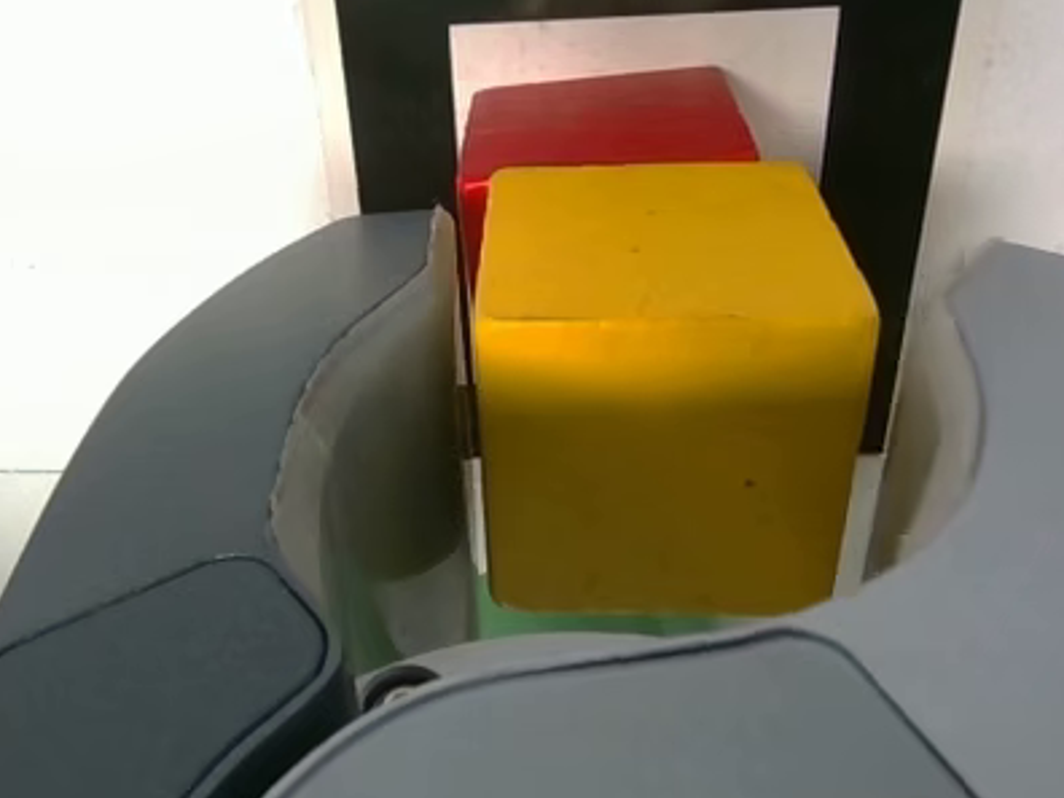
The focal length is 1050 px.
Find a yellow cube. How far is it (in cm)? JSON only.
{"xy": [670, 377], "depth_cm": 10.2}
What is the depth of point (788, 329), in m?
0.10
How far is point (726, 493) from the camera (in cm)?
10.7
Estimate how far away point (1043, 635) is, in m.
0.06
